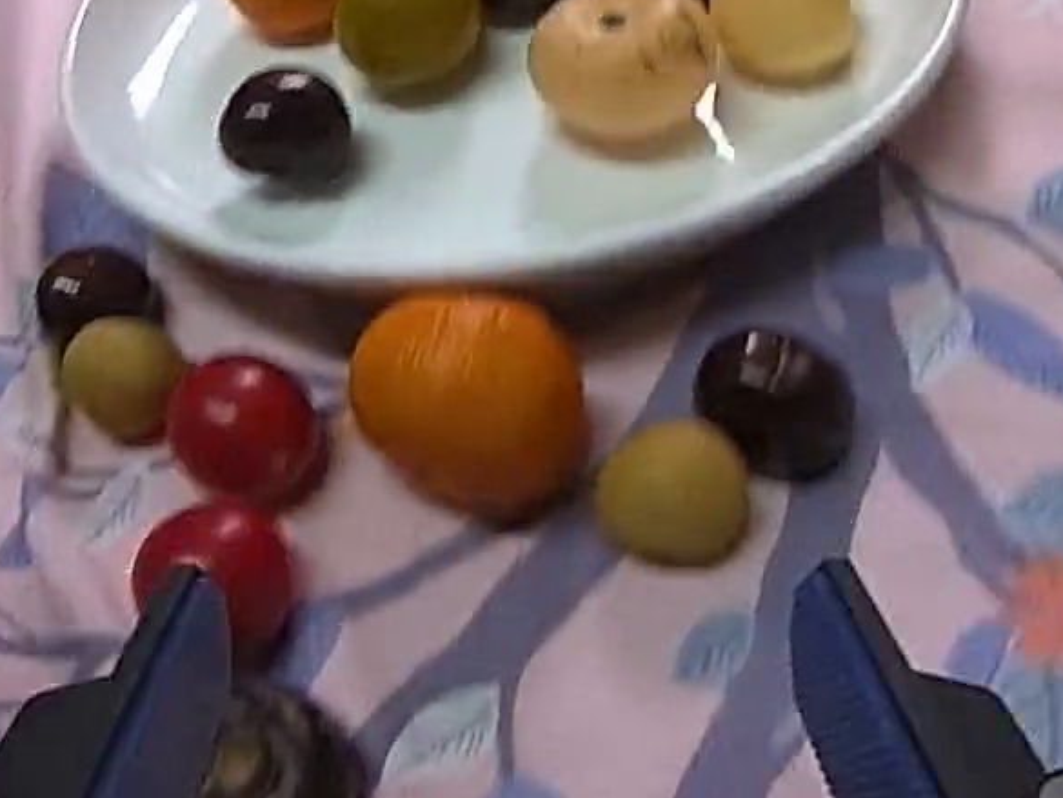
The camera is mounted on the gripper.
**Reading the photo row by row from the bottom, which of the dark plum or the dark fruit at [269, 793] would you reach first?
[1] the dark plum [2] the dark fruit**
[2] the dark fruit

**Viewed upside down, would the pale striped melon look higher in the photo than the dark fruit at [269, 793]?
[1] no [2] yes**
[1] no

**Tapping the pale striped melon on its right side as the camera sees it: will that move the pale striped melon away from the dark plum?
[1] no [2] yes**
[1] no

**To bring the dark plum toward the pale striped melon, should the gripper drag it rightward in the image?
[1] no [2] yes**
[2] yes

